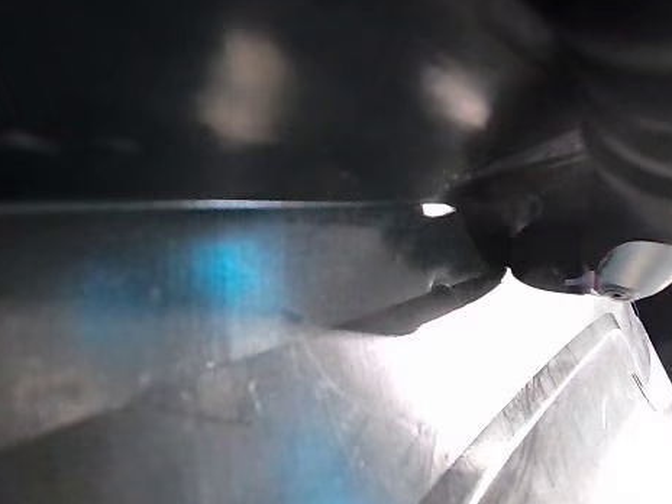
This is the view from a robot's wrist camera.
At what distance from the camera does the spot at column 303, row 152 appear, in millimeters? 67 mm
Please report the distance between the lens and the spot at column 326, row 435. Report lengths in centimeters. 7 cm
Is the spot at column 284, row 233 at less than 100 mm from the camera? yes
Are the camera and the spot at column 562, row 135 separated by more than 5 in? no
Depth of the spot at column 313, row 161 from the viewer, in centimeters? 7 cm
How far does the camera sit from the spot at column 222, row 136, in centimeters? 6 cm
